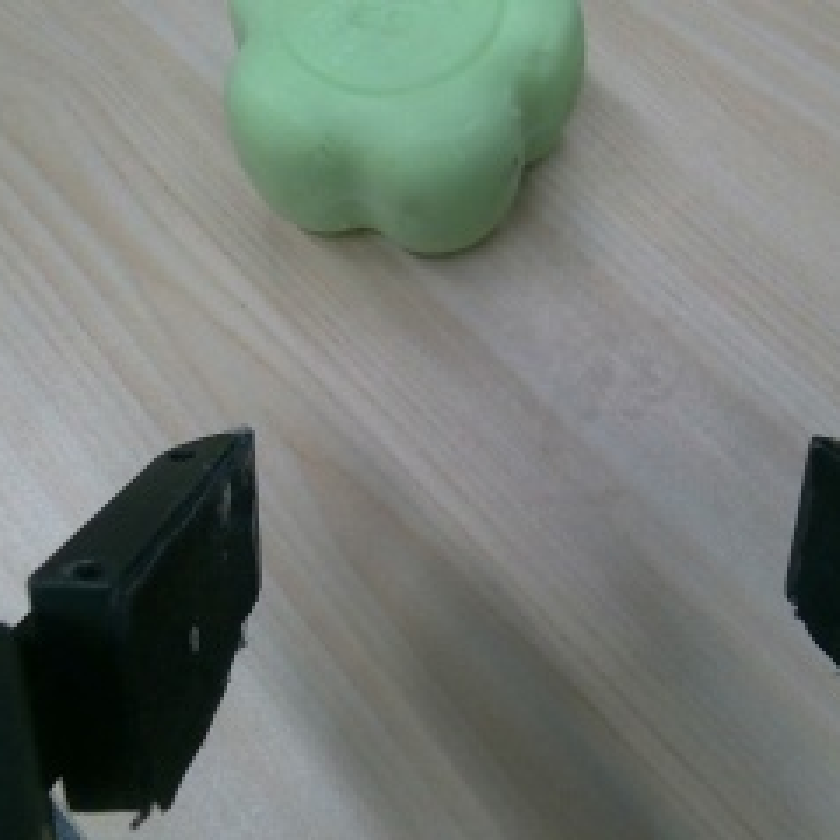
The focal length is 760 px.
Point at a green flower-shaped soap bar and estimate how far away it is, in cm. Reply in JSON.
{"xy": [404, 96], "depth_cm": 12.1}
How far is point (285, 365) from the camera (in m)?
0.15
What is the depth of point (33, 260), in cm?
15.4
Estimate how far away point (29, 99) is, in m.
0.17
